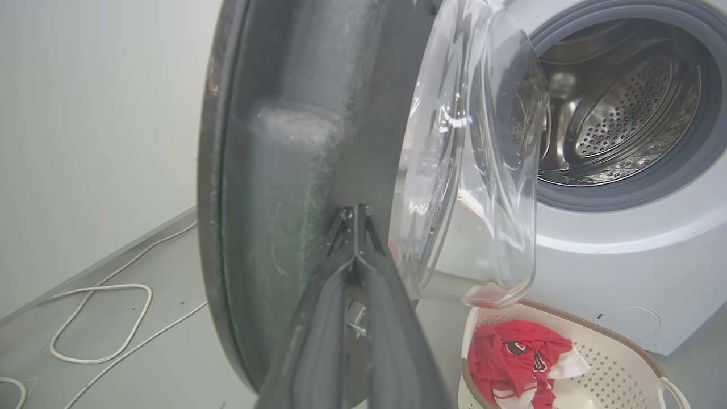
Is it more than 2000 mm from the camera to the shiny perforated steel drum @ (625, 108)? no
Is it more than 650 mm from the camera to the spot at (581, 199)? no
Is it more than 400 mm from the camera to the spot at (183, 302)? yes
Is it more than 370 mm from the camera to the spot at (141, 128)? yes
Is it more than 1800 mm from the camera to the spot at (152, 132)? no
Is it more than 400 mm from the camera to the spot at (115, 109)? yes
